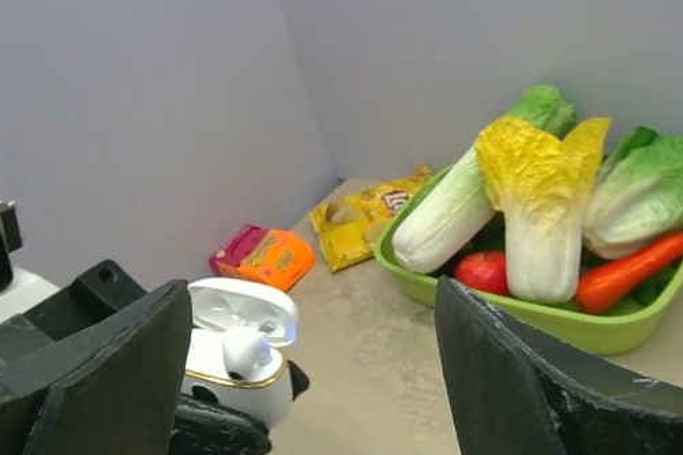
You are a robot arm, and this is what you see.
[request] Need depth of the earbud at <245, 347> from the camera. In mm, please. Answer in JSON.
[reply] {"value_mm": 182}
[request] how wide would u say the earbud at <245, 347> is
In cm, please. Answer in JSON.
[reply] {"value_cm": 1.6}
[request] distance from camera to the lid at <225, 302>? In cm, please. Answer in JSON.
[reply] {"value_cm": 20.6}
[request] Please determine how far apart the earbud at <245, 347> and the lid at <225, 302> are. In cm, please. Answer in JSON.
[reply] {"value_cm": 2.8}
